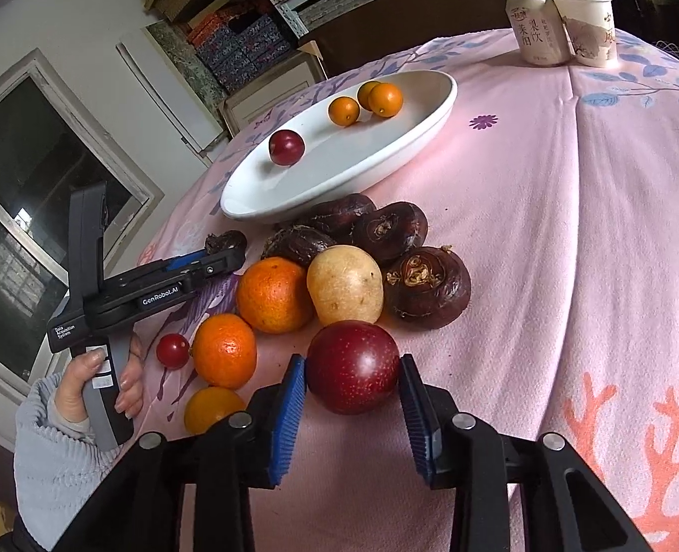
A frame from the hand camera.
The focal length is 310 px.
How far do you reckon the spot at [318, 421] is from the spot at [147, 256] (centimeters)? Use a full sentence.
Taking depth into account, the spot at [318, 421] and the spot at [147, 256] are 45.9 centimetres apart.

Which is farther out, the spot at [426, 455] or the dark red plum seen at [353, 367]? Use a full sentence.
Of the pair the spot at [426, 455] and the dark red plum seen at [353, 367], the one farther out is the dark red plum seen at [353, 367].

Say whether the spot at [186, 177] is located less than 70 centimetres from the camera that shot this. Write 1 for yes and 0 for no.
0

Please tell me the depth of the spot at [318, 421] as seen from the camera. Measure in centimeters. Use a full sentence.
From where the picture was taken, the spot at [318, 421] is about 13.3 centimetres away.

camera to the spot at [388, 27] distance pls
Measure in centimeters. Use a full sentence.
Looking through the camera, the spot at [388, 27] is about 85.7 centimetres away.

